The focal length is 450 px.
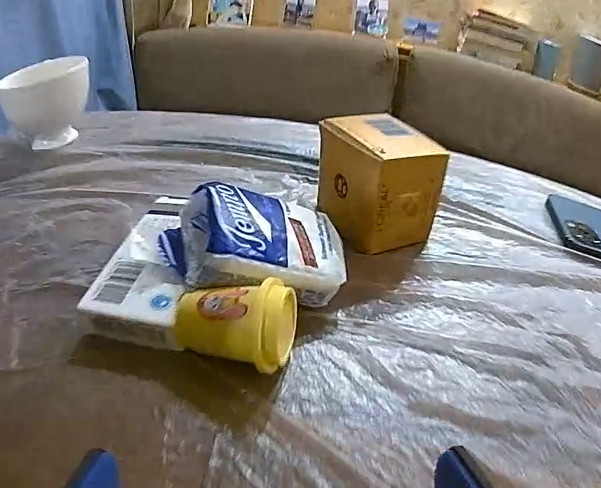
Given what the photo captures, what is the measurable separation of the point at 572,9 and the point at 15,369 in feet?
5.84

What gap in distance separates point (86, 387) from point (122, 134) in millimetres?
255

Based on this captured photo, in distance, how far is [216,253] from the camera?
0.17 m

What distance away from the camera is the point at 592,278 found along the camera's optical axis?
0.23m

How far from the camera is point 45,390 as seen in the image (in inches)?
5.98

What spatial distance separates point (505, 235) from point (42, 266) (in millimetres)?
261

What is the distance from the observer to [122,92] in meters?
1.43

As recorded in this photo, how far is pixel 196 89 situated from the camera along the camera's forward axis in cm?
145.9

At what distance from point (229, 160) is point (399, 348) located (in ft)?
0.61

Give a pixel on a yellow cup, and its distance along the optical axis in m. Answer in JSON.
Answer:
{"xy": [237, 322], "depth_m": 0.156}

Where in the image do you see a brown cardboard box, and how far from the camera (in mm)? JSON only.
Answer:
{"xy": [380, 190], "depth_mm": 207}

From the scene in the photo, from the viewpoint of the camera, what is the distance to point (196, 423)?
0.15 metres

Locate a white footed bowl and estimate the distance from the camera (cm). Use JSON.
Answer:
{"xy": [46, 91], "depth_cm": 30.5}

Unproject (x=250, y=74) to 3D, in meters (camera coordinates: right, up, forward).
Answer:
(-0.157, 0.564, 1.406)

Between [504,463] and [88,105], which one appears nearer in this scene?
[504,463]

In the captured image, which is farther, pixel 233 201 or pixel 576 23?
pixel 576 23

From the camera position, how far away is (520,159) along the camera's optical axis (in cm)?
129.9

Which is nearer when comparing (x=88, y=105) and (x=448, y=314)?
(x=448, y=314)

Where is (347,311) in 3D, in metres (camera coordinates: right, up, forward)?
(0.020, -0.029, 0.194)

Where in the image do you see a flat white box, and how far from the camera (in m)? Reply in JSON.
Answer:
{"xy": [127, 293], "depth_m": 0.173}

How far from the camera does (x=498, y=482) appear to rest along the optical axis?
0.13 meters
